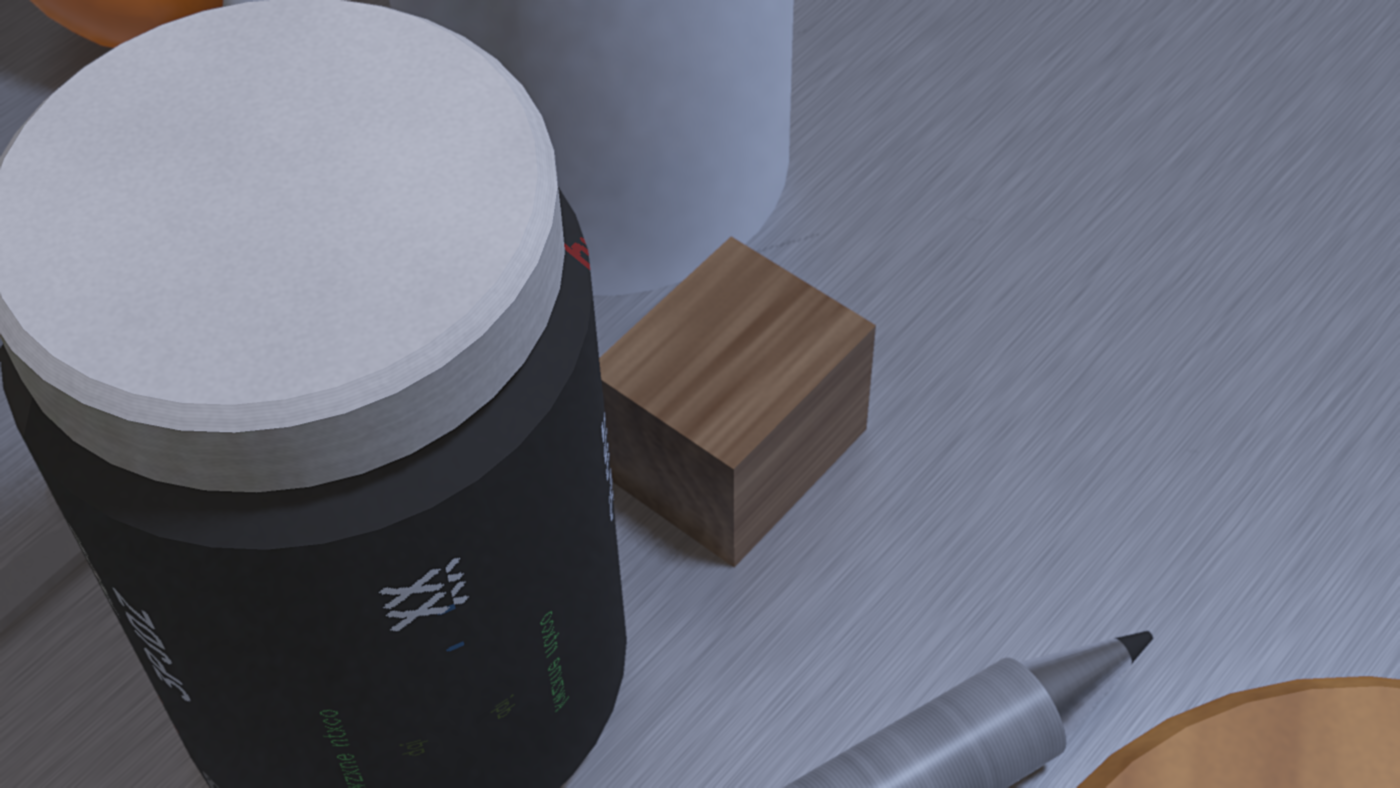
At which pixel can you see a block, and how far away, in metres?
[735,398], 0.295 metres

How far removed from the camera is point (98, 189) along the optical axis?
0.694 feet

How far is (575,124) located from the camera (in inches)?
12.20

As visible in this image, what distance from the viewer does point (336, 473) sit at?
0.665 ft

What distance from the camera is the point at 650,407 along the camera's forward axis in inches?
11.60

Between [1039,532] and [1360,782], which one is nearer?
[1360,782]

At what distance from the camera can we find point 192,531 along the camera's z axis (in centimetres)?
20.7

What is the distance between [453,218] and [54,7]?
18.4 centimetres

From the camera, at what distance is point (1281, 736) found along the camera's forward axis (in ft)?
0.49

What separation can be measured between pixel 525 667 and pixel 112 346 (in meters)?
0.07

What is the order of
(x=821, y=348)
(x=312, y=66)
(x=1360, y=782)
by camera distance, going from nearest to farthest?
(x=1360, y=782), (x=312, y=66), (x=821, y=348)

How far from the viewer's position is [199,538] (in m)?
0.21

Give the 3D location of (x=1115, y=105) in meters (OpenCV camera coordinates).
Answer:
(0.081, -0.056, 0.371)

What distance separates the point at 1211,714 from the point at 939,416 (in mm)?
177

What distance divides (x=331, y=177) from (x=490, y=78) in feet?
0.07

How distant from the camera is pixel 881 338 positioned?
0.34m

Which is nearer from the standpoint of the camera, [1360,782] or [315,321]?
[1360,782]

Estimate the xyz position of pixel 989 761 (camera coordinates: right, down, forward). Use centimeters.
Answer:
(4.2, 5.3, 27.4)
